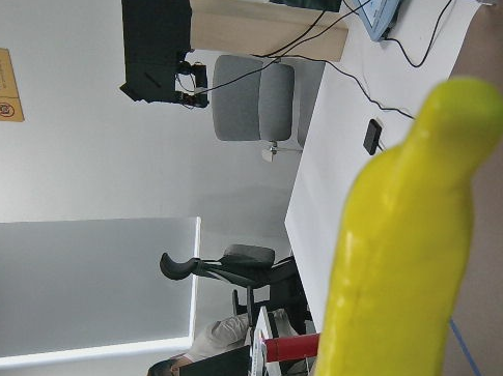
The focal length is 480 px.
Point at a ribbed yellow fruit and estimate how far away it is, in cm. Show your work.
Pixel: (407, 223)
Opposite edges: (331, 274), (454, 299)
Apparent size = √((454 - 331)² + (299 - 274)²) = 126 px
True size ≈ 3.5 cm
Distance = focal length · true size / apparent size = 480 · 3.5 / 126 = 13.3 cm
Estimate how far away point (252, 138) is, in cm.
262.3
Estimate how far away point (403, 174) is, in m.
0.119
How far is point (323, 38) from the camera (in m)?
1.246
